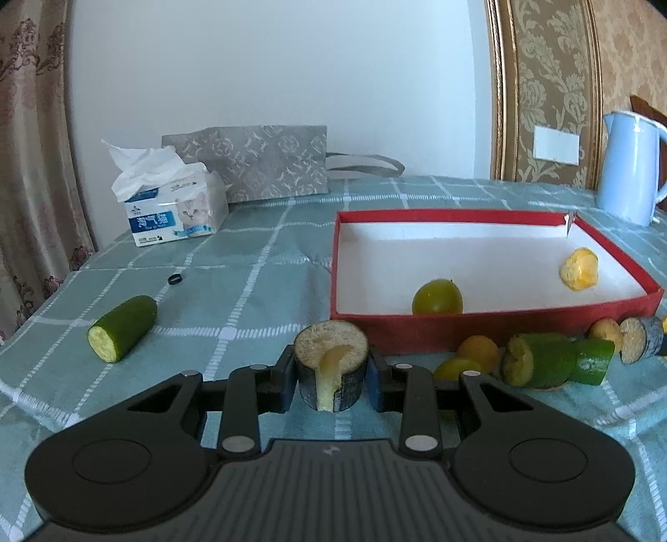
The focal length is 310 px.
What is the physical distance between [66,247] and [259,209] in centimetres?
77.3

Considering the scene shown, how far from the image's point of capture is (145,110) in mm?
687

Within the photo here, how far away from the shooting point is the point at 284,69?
2.158 ft

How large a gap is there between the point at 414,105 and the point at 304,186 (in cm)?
44.2

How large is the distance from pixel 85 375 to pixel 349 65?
809mm

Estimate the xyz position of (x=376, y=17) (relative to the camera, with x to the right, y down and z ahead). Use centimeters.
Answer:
(11.5, -66.2, 58.3)

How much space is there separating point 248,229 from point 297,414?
0.989ft

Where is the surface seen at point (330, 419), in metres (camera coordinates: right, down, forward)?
(-0.001, 0.076, 0.156)

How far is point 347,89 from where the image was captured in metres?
0.684

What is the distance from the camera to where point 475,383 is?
0.085 m

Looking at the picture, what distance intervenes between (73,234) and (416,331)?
1104mm

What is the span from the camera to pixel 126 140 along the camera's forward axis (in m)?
0.725

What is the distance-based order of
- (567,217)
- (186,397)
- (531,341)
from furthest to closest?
(567,217) → (531,341) → (186,397)

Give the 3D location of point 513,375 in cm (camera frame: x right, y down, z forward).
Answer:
(10.6, 5.6, 15.3)

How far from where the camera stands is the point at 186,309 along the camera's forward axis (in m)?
0.255

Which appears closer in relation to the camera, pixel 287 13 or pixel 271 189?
pixel 271 189

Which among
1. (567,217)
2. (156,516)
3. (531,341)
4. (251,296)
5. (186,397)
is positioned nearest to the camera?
(156,516)

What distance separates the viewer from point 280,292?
268 mm

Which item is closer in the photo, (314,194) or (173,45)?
(314,194)

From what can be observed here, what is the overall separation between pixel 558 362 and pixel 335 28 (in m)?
0.829

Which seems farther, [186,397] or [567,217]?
[567,217]

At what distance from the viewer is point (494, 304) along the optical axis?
0.232 m

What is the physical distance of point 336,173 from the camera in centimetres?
63.4
